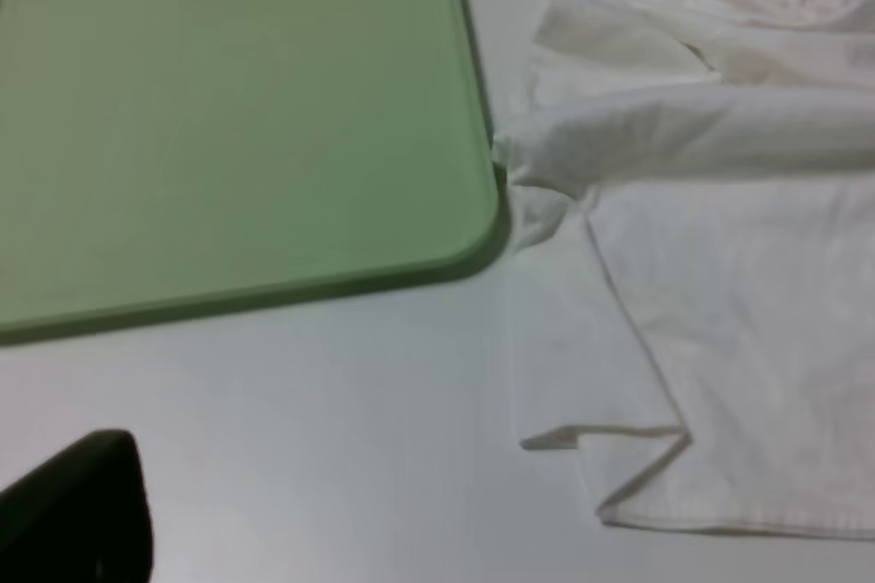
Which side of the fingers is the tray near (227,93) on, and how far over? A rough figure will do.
13 centimetres to the left
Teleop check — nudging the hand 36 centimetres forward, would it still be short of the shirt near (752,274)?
No
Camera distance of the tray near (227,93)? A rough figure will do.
~46 centimetres
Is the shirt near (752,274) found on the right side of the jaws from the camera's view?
Yes
